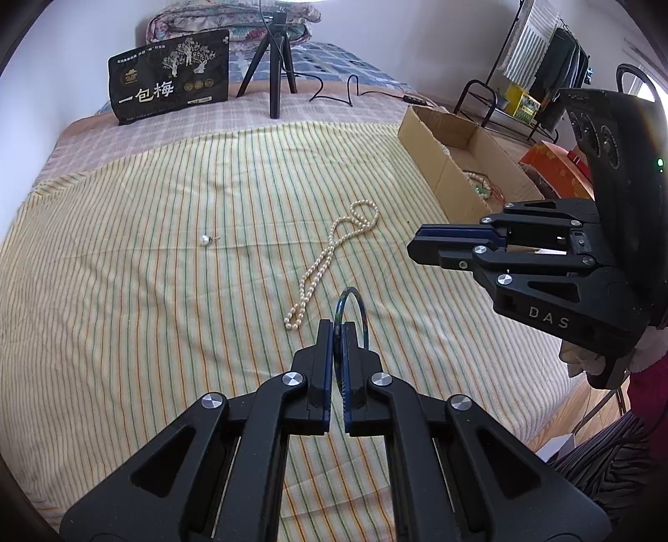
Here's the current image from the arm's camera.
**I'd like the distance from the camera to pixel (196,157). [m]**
The distance between the lens and pixel (196,157) is 0.265 m.

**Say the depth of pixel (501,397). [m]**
Pixel (501,397) sits 0.175 m from the camera.

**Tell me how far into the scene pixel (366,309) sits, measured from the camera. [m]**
The distance from the camera to pixel (366,309) is 0.200 m.

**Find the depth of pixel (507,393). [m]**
Pixel (507,393) sits 0.178 m from the camera.

